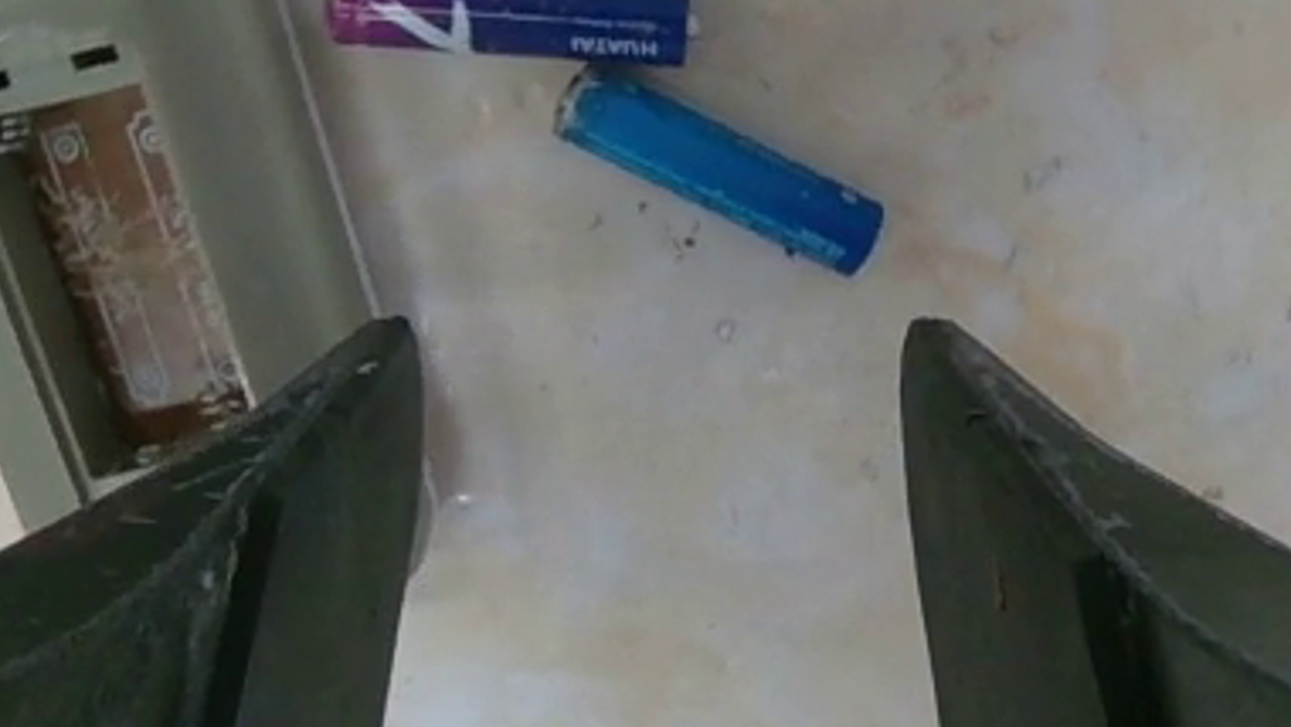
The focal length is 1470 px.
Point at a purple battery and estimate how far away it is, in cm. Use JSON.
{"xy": [405, 8], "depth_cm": 17.4}
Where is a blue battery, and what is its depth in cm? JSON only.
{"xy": [623, 120], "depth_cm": 17.9}
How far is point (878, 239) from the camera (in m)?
0.185
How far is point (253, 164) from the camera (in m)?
0.168
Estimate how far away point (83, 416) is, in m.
0.175
